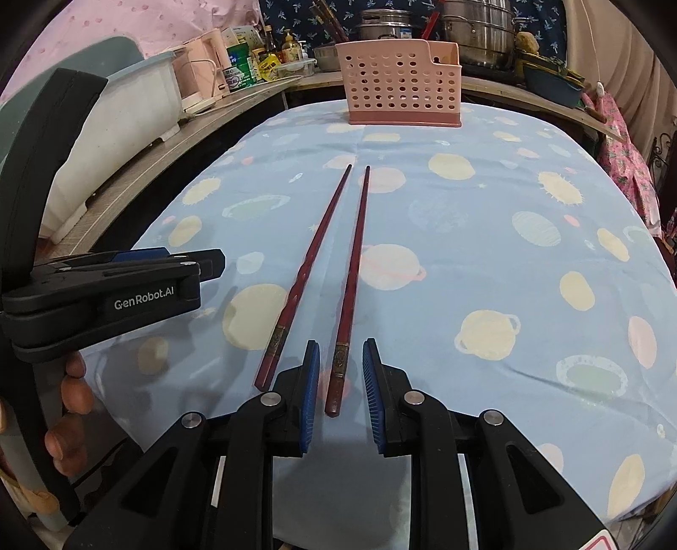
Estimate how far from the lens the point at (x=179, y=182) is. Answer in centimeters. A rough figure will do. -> about 36 centimeters
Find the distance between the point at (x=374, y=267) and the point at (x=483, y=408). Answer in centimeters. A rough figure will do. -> about 11 centimeters
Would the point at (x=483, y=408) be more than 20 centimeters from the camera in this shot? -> no
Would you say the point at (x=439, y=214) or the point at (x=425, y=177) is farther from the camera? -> the point at (x=425, y=177)
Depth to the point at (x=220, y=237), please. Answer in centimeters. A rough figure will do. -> about 23 centimeters
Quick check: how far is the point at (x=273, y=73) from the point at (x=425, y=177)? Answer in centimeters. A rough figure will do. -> about 97 centimeters
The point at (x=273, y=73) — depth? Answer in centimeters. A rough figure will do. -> about 77 centimeters
